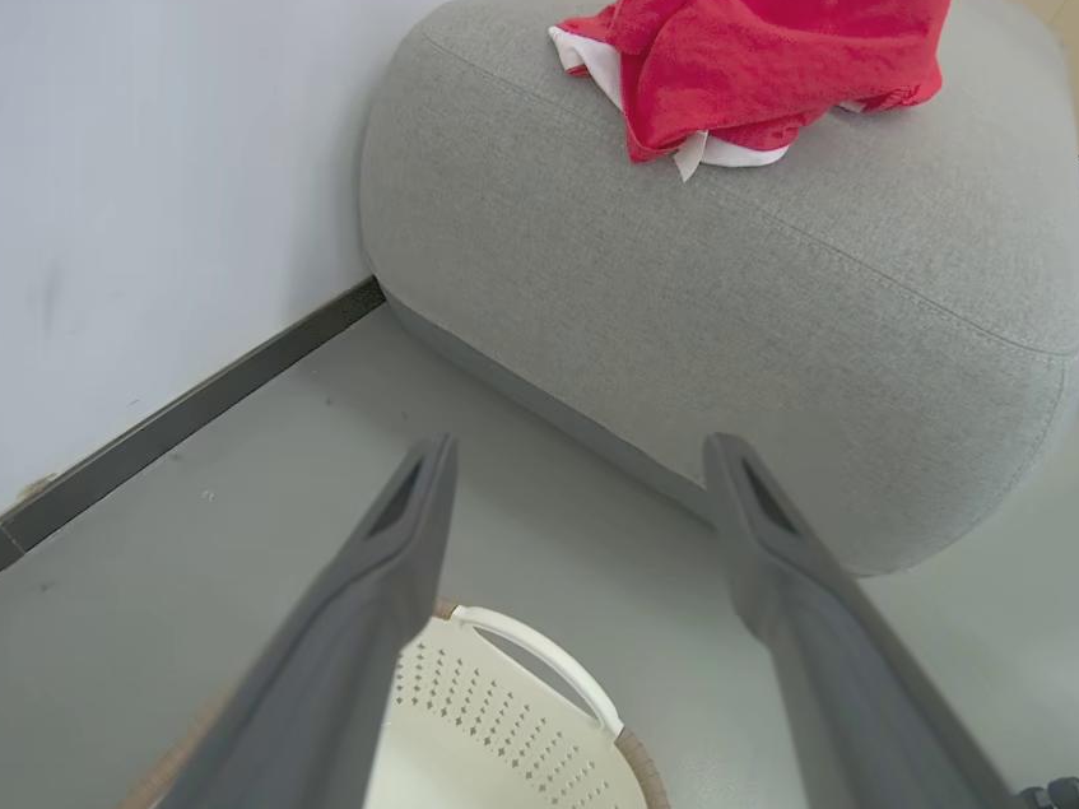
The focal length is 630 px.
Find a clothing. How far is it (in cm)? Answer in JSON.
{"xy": [785, 51], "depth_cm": 35.5}
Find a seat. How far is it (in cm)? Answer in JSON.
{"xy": [734, 305], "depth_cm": 40.4}
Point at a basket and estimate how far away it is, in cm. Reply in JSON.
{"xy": [494, 739], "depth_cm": 40.8}
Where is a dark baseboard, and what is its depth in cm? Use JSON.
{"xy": [162, 431], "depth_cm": 52.8}
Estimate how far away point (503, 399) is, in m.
0.665
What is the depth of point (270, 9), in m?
0.409
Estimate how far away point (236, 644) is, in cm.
45.4
